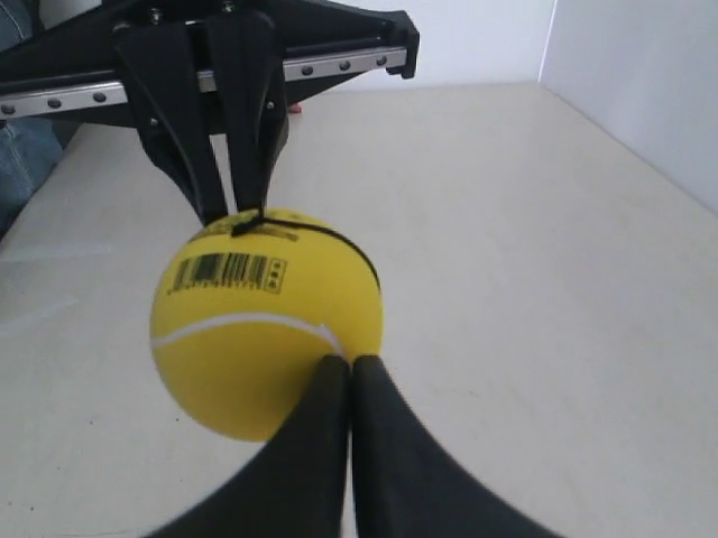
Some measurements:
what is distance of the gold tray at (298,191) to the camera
I can't answer that: there isn't a gold tray in the photo.
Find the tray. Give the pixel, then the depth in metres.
The camera can't see the tray from here.
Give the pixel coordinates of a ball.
(252,337)
